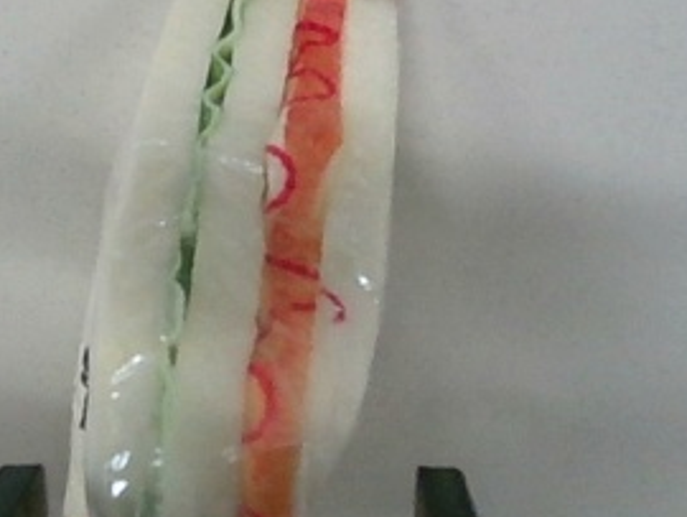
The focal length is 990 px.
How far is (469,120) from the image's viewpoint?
23.2 centimetres

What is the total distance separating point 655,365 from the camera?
255 millimetres

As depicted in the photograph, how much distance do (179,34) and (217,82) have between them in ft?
0.06

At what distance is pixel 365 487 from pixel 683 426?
0.274ft

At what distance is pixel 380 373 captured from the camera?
0.25 meters

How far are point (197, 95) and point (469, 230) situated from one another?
0.311ft

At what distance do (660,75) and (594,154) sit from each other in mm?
24

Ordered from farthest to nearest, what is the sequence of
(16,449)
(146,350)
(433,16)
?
(16,449), (433,16), (146,350)

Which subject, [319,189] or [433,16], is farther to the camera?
[433,16]

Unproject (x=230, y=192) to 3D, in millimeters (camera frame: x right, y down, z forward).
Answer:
(-18, -11, 157)

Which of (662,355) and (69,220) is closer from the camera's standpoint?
(69,220)

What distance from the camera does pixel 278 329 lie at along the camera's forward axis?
0.15 m

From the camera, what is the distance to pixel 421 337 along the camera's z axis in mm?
248

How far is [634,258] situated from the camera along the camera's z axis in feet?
0.81

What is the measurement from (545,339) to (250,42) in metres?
0.12

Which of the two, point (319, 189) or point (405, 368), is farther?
point (405, 368)

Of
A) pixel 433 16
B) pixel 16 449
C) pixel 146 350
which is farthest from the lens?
pixel 16 449

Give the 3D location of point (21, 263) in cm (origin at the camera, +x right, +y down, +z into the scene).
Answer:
(-7.7, 0.1, 23.5)

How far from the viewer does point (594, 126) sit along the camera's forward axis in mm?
235

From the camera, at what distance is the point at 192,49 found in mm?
174

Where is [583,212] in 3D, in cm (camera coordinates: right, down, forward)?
(5.8, -1.1, 24.1)

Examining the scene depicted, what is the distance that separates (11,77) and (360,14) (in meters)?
0.09

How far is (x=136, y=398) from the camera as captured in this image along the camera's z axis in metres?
0.15
